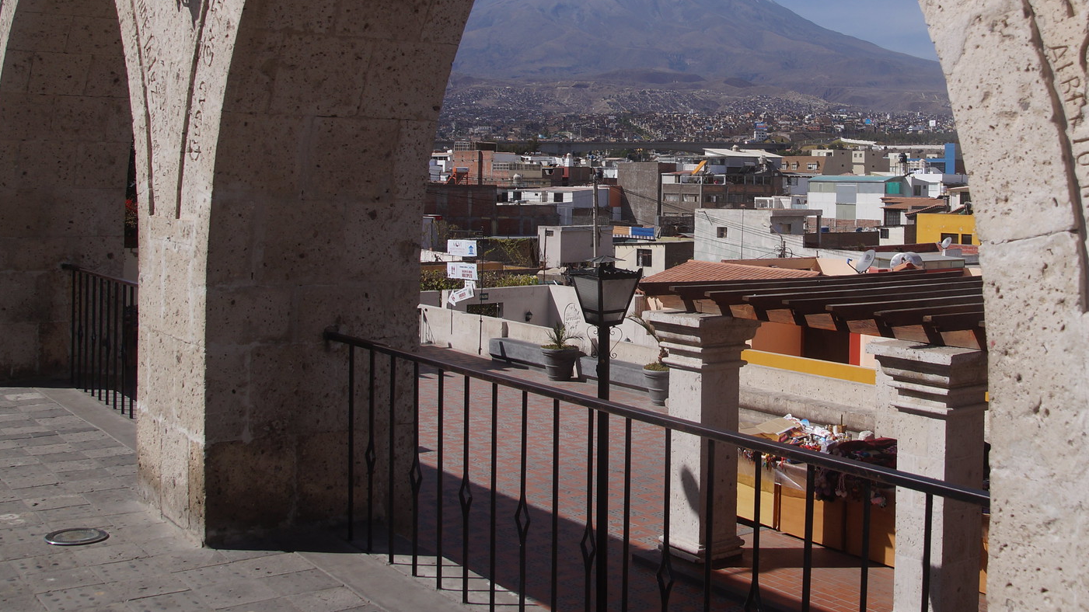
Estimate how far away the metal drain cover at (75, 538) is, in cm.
411.7
